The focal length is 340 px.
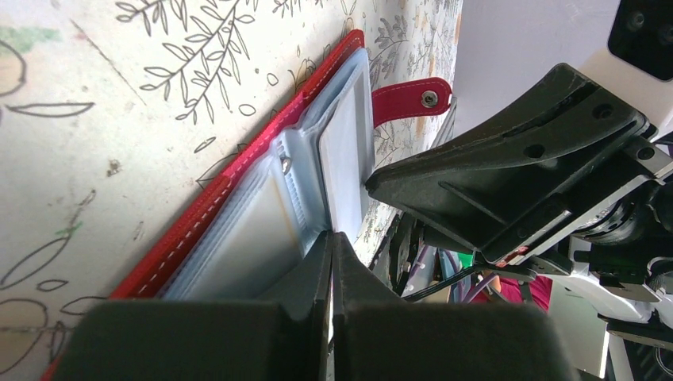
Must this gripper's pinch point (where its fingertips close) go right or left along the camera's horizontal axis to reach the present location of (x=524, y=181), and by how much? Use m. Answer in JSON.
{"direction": "right", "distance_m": 0.102}

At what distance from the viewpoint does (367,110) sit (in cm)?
16.3

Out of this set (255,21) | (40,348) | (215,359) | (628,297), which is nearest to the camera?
(215,359)

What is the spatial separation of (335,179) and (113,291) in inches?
3.26

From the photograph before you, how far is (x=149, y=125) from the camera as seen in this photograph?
0.236 feet

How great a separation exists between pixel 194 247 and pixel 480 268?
31.6cm

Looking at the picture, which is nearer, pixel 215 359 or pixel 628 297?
pixel 215 359

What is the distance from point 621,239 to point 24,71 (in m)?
0.306

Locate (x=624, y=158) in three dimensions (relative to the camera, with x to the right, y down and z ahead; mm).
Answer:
(138, -17, 163)

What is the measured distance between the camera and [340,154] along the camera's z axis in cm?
13.8

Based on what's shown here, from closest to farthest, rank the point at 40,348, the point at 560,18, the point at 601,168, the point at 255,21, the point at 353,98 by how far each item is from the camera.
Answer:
the point at 40,348
the point at 255,21
the point at 353,98
the point at 601,168
the point at 560,18

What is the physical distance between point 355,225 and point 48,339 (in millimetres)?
129

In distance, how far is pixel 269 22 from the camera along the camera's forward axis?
102mm

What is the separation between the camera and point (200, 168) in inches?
3.44

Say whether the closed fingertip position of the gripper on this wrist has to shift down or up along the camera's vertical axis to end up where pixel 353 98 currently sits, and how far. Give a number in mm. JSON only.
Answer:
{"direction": "up", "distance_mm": 59}

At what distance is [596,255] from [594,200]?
122 millimetres

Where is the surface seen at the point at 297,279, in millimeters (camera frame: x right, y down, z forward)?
(-11, 23, 91)

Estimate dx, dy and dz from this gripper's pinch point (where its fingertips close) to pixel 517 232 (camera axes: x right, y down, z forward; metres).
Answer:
(0.101, 0.003, 0.037)

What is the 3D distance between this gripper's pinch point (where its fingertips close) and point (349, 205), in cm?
1.8

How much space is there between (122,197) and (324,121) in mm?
69

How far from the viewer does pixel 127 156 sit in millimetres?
69

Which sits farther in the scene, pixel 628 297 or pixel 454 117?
pixel 454 117

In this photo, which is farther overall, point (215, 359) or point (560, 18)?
point (560, 18)

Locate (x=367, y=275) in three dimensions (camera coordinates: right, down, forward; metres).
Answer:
(0.008, 0.023, 0.094)

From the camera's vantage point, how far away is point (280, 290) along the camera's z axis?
0.276 feet

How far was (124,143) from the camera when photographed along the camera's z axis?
6.8 centimetres

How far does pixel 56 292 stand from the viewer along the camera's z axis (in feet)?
0.200
